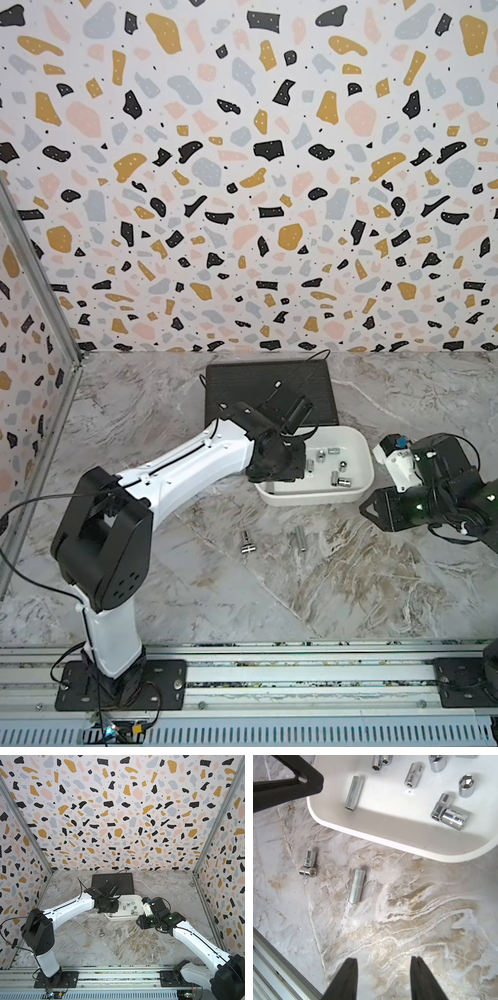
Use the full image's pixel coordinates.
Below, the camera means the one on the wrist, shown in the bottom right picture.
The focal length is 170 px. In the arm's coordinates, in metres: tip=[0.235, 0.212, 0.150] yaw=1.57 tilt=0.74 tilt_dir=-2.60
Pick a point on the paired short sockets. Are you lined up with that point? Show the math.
Paired short sockets: pixel (308, 867)
Spot straight below the gripper: (431, 927)
Error right in the image ≈ -0.205 m
Error up in the image ≈ 0.081 m
Image right, in the arm's axes = (cos(yaw), sin(yaw)) = (cos(1.57), sin(1.57)) = (0.001, 1.000)
Image up, in the arm's axes = (-sin(yaw), cos(yaw)) = (-1.000, 0.001)
Move = error right · image right + error up · image up = -0.205 · (0.001, 1.000) + 0.081 · (-1.000, 0.001) = (-0.081, -0.205) m
New position = tip + move = (0.235, 0.212) + (-0.081, -0.205) = (0.154, 0.007) m
Length of the move = √((-0.081)² + (-0.205)²) = 0.220 m
Lined up (within 0.02 m)? 0.220 ≥ 0.02, so no
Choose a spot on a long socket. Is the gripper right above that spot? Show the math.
Long socket: pixel (357, 886)
Spot straight below the gripper: (431, 927)
Error right in the image ≈ -0.111 m
Error up in the image ≈ 0.050 m
Image right, in the arm's axes = (cos(yaw), sin(yaw)) = (cos(1.57), sin(1.57)) = (0.001, 1.000)
Image up, in the arm's axes = (-sin(yaw), cos(yaw)) = (-1.000, 0.001)
Move = error right · image right + error up · image up = -0.111 · (0.001, 1.000) + 0.050 · (-1.000, 0.001) = (-0.050, -0.111) m
New position = tip + move = (0.235, 0.212) + (-0.050, -0.111) = (0.185, 0.101) m
Length of the move = √((-0.050)² + (-0.111)²) = 0.122 m
Lined up (within 0.02 m)? 0.122 ≥ 0.02, so no
